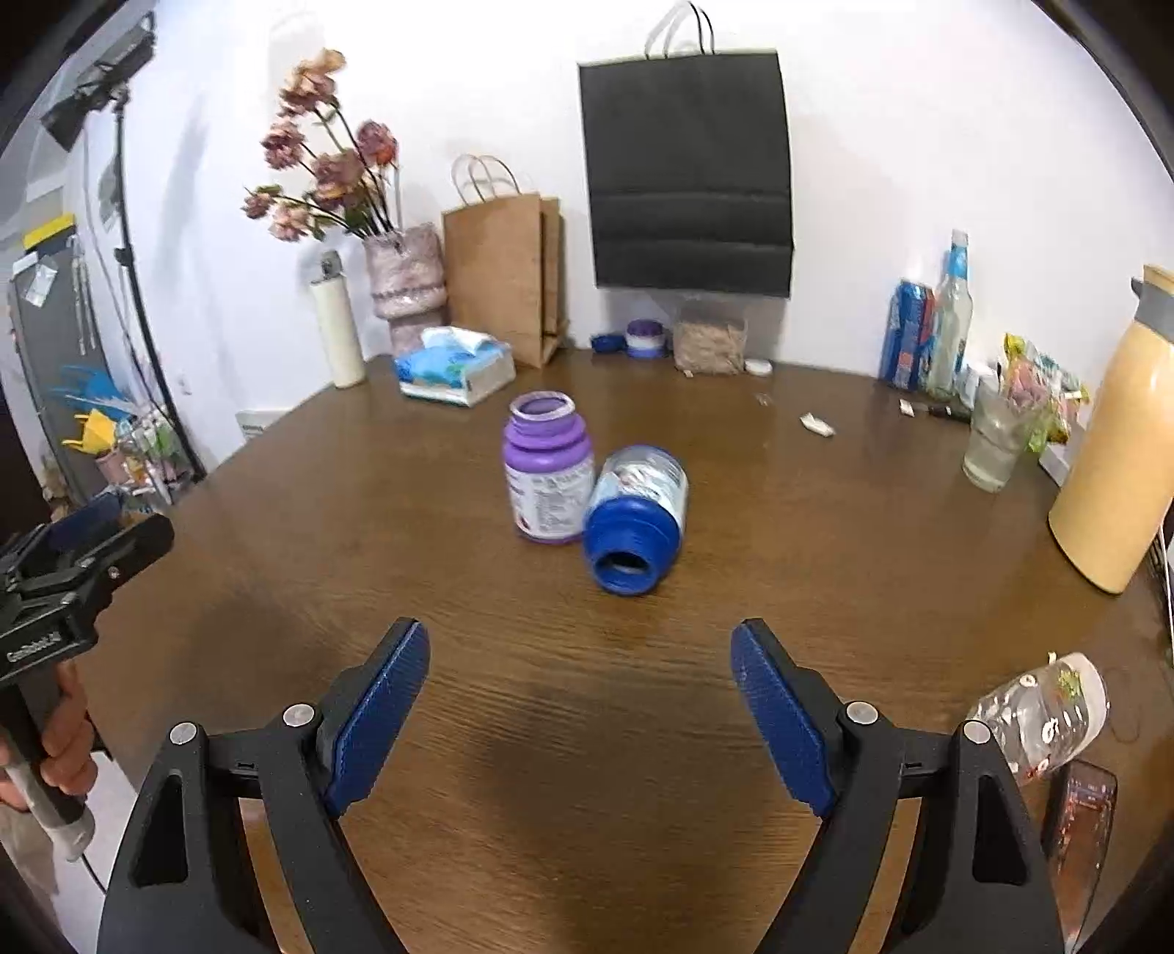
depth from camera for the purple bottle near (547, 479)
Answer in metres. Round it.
0.30

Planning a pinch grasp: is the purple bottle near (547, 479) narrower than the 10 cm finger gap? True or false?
true

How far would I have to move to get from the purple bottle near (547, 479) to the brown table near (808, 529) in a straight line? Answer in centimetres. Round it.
21

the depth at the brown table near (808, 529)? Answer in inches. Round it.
13

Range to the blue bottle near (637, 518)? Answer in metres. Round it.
0.26

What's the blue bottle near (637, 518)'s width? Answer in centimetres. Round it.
6

